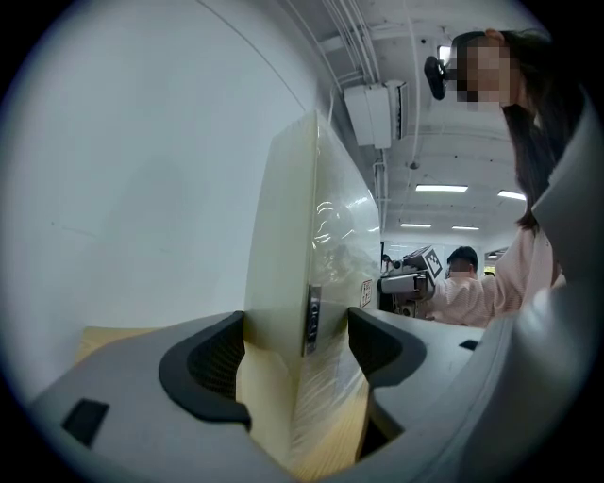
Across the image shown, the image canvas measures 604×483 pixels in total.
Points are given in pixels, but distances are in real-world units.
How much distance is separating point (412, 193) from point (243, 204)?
4277mm

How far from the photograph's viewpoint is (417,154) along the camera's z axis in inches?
78.79

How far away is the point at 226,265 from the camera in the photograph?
0.51 m

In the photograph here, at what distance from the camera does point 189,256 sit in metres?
0.38

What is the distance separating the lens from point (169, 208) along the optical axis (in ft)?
1.04

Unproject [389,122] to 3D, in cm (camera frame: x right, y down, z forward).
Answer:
(103.2, -139.8, 121.1)

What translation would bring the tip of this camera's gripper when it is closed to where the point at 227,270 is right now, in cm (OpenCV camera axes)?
(-29.1, 5.8, 40.1)

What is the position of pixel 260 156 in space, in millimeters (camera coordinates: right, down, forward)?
(-185, -388, 576)

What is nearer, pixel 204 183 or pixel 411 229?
pixel 204 183

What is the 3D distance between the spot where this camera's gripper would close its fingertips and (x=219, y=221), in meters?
0.48

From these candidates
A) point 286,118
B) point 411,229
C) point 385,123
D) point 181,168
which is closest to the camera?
point 181,168

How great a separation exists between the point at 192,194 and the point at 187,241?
0.489 feet

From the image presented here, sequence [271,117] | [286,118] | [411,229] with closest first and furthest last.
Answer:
[271,117] → [286,118] → [411,229]

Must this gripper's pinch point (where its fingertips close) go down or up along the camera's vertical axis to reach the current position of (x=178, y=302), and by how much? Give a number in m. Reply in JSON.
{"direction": "down", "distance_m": 0.142}

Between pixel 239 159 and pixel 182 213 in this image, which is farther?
pixel 239 159

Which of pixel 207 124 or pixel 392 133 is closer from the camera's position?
pixel 207 124

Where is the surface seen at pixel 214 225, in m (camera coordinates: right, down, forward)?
(-0.301, -0.054, 0.451)

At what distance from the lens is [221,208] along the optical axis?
0.46 metres

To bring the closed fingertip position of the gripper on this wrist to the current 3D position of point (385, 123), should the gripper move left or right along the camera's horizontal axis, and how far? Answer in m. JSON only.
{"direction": "right", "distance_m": 0.987}

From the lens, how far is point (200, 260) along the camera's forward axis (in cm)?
41.7

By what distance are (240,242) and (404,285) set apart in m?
0.55

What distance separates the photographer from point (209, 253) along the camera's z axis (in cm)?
44.2

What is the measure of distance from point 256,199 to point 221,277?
0.36 meters

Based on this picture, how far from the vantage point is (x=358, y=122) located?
4.330 feet

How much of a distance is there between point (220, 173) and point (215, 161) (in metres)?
0.04

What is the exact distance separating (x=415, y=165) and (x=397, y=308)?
9.061 ft

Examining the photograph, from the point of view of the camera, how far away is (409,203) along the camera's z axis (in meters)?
3.54
